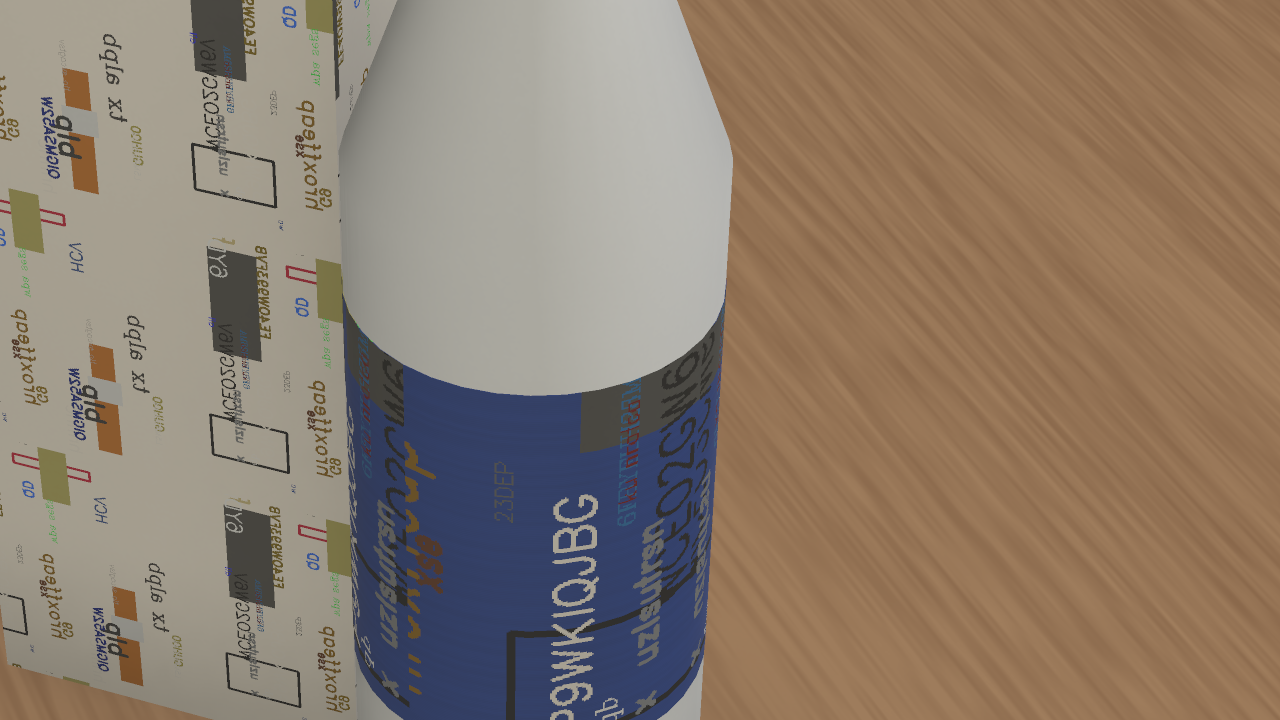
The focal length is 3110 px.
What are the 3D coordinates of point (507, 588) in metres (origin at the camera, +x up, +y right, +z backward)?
(-0.036, -0.021, -0.487)

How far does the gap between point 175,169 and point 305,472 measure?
0.197ft

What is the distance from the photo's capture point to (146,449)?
53.4 centimetres

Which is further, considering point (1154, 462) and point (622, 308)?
point (1154, 462)

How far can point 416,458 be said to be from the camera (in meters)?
0.478

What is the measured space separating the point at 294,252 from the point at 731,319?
0.191 m

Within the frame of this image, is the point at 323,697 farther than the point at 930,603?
No

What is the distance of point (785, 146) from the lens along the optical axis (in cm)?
72.7

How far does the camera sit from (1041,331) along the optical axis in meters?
0.673

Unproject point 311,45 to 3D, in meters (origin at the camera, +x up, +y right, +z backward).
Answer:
(0.048, -0.050, -0.472)

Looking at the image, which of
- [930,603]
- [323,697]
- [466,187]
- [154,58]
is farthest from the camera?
[930,603]

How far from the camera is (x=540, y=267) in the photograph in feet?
1.473

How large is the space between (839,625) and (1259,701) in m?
0.080

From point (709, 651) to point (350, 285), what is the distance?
0.474 feet

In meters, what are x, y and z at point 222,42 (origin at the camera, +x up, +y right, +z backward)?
(0.049, -0.064, -0.477)

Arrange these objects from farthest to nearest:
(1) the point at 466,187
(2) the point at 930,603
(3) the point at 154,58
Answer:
(2) the point at 930,603
(3) the point at 154,58
(1) the point at 466,187

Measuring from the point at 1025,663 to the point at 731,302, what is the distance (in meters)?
0.125

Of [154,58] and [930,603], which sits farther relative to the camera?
[930,603]

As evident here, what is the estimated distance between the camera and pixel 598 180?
0.447 m

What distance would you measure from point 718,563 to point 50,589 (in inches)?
5.14

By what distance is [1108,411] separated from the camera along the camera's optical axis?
65.1 centimetres

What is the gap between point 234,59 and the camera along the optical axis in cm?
47.8

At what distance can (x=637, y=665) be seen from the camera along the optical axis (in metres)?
0.505
